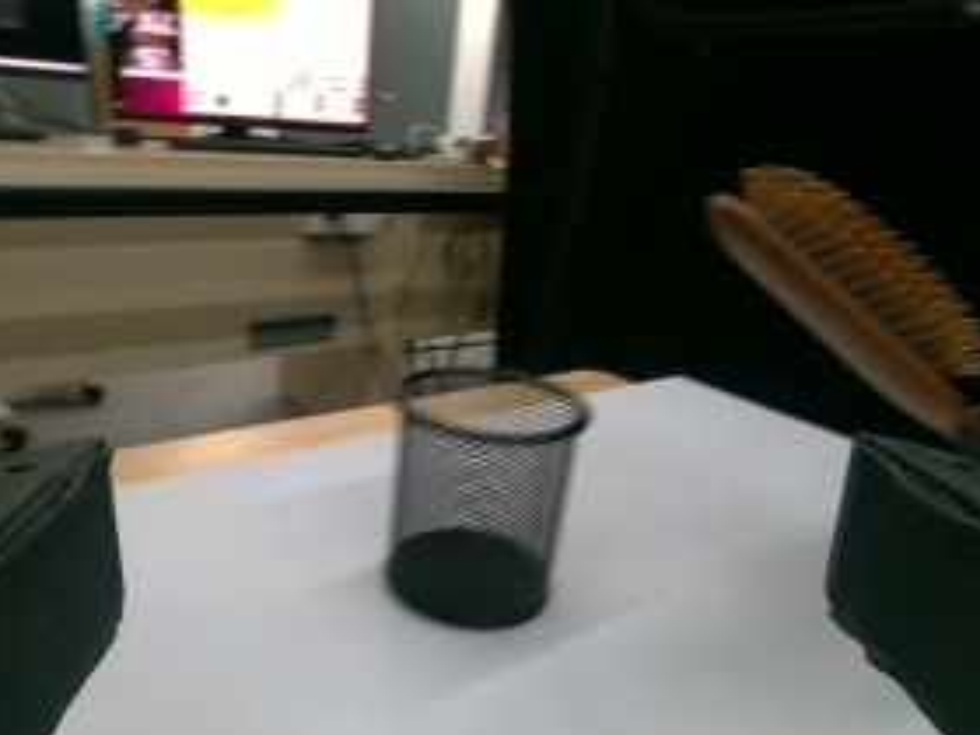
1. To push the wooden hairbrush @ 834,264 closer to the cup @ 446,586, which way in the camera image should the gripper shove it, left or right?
Left.
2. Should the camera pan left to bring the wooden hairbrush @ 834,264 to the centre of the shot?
No.
